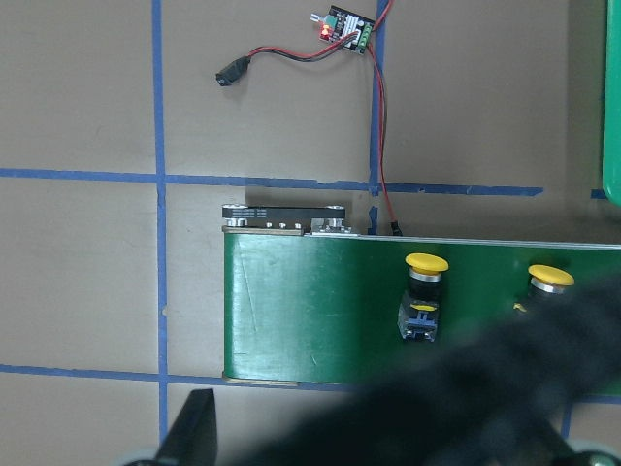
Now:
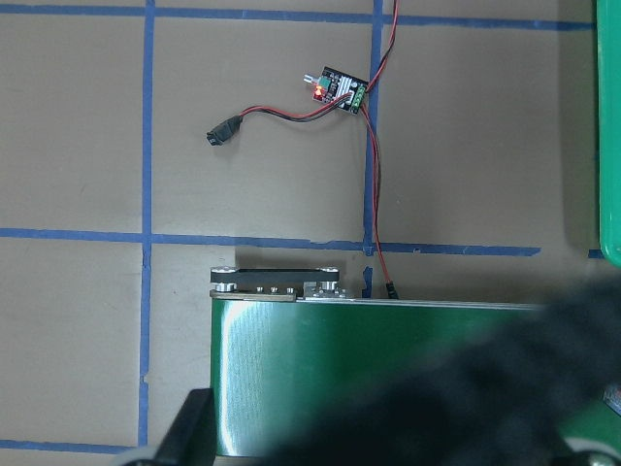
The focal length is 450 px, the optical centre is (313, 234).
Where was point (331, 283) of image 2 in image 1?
[337, 221]
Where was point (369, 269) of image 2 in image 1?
[374, 208]
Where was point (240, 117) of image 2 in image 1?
[247, 58]
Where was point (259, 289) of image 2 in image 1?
[268, 225]
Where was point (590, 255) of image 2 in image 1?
[592, 195]
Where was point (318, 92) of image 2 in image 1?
[325, 32]
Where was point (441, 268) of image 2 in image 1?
[444, 207]
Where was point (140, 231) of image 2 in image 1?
[154, 172]
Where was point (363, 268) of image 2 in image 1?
[369, 207]
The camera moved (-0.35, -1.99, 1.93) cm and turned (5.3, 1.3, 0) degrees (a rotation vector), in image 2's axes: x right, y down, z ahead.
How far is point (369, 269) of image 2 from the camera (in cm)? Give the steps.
Match in image 1: (374, 208)
Lens distortion: small
Corrected for the turn = (374, 208) rotated by (-5.3, -1.3, 0) degrees = (364, 250)
Parallax in y = 250 − 269 = -19 px
Pixels from centre = 250 − 234 = 16 px
Depth = (focal length × move down − pixels from centre × move ahead) / parallax = (450 × (-1.99) − 16 × 1.93) / (-19) = (-895.5 − 30.88) / (-19) = -926.38 / (-19) = 48.8 cm
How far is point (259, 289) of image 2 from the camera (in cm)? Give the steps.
Match in image 1: (268, 225)
Lens distortion: small
Corrected for the turn = (268, 225) rotated by (-5.3, -1.3, 0) degrees = (258, 267)
Parallax in y = 267 − 289 = -22 px
Pixels from centre = 267 − 234 = 33 px
Depth = (focal length × move down − pixels from centre × move ahead) / parallax = (450 × (-1.99) − 33 × 1.93) / (-22) = (-895.5 − 63.69) / (-22) = -959.19 / (-22) = 43.6 cm
